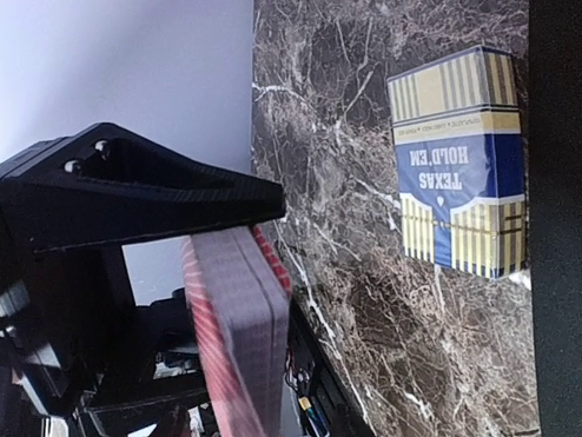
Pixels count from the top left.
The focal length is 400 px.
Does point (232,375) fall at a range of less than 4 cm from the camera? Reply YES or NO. NO
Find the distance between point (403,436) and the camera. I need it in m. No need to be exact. 0.25 m
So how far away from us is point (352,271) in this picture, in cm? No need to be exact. 30 cm
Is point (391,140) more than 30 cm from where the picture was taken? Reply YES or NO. NO
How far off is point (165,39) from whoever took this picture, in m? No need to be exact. 0.44 m
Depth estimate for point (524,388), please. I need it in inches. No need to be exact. 6 in
